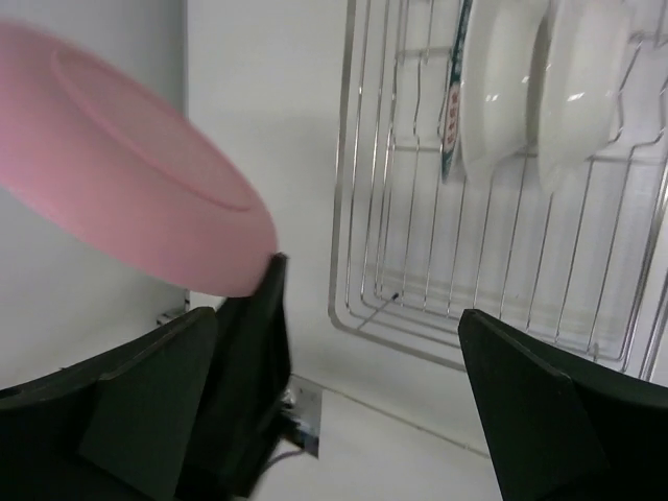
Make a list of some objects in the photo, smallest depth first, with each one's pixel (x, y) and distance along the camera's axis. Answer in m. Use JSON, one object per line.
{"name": "white bowl", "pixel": [583, 70], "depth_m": 0.268}
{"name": "white bowl", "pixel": [501, 41], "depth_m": 0.290}
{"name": "metal dish rack", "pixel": [572, 268], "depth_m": 0.426}

